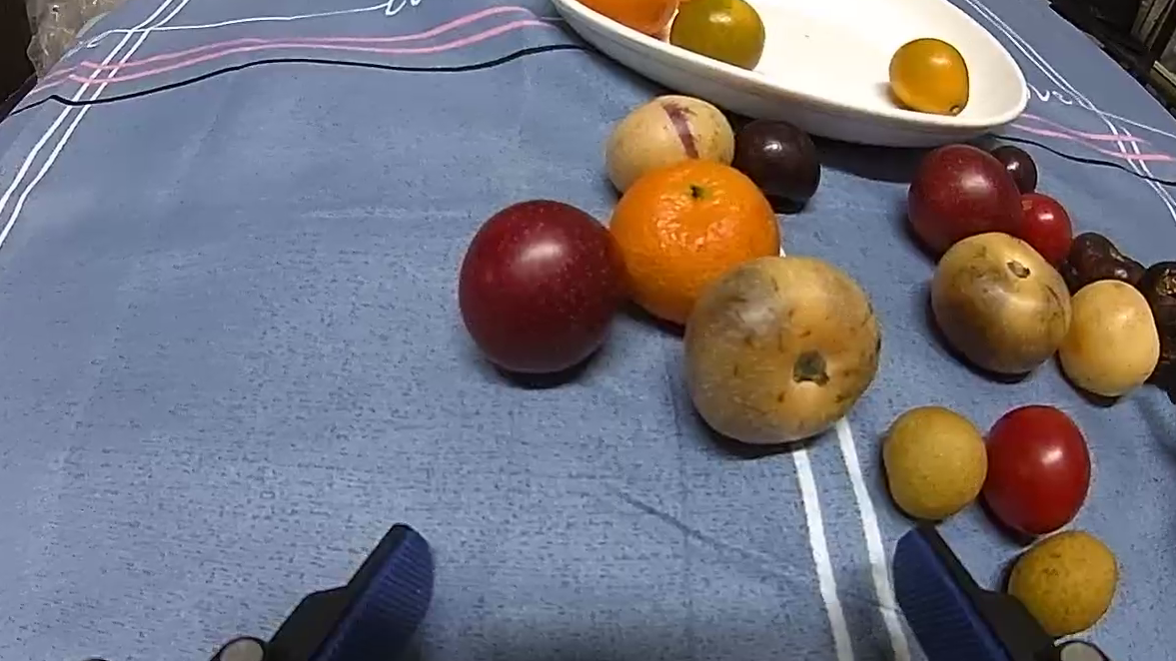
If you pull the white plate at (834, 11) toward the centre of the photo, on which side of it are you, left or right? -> Left
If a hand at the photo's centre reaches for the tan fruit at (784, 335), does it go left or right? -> Right
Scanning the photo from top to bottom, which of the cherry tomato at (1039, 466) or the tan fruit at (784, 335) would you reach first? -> The tan fruit
